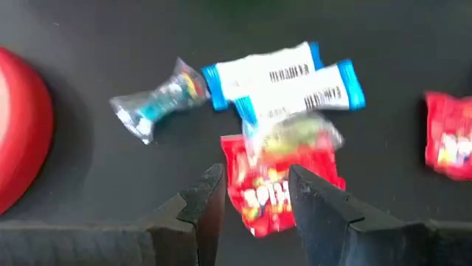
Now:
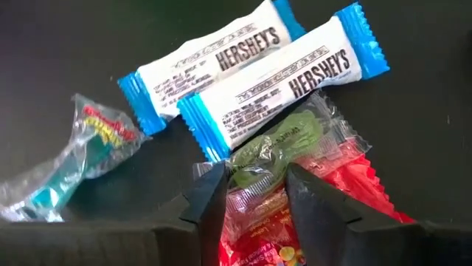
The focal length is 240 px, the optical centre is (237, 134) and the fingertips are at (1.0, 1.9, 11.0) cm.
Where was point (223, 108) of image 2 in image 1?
[262, 108]
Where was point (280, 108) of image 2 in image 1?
[296, 113]
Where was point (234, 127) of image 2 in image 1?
[267, 119]
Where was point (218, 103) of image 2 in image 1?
[261, 103]
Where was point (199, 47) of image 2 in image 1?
[259, 62]
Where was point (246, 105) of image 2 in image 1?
[277, 108]
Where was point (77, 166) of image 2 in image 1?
[168, 101]
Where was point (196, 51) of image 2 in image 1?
[257, 64]
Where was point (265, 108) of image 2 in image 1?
[288, 112]
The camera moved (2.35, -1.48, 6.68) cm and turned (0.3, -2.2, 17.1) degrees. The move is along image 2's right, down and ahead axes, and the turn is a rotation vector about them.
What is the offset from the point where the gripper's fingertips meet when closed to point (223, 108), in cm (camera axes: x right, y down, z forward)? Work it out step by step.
Same point in image 1: (262, 108)
Lens distortion: small
Corrected for the turn = (262, 108) rotated by (-0.3, 2.2, -17.1) degrees = (263, 102)
Parallax in x = 263 - 223 = 40 px
Pixels from centre = 263 - 237 = 26 px
Depth = (focal length * move right - pixels from centre * move ahead) / parallax = (240 * 2.35 - 26 * 6.68) / 40 = (564 - 173.68) / 40 = 390.32 / 40 = 9.8 cm
Right of the camera = (x - centre x) * depth / focal length = (223 - 237) * 9.8 / 240 = -0.6 cm
Down from the camera = (y - centre y) * depth / focal length = (108 - 134) * 9.8 / 240 = -1.1 cm
Offset = (right, down, depth) - fingertips = (-0.6, -1.1, 9.8) - (1.0, 1.9, 11.0) = (-1.6, -3.0, -1.2) cm
Between the fingers? no
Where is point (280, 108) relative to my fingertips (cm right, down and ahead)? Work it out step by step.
Same point in image 1: (296, 113)
Lens distortion: small
Corrected for the turn = (296, 113) rotated by (-0.3, 2.2, -17.1) degrees = (297, 96)
Parallax in x = 297 - 280 = 17 px
Pixels from centre = 297 - 237 = 60 px
Depth = (focal length * move right - pixels from centre * move ahead) / parallax = (240 * 2.35 - 60 * 6.68) / 17 = (564 - 400.8) / 17 = 163.2 / 17 = 9.6 cm
Right of the camera = (x - centre x) * depth / focal length = (280 - 237) * 9.6 / 240 = 1.7 cm
Down from the camera = (y - centre y) * depth / focal length = (108 - 134) * 9.6 / 240 = -1.0 cm
Offset = (right, down, depth) - fingertips = (1.7, -1.0, 9.6) - (1.0, 1.9, 11.0) = (0.7, -2.9, -1.4) cm
Between the fingers? no
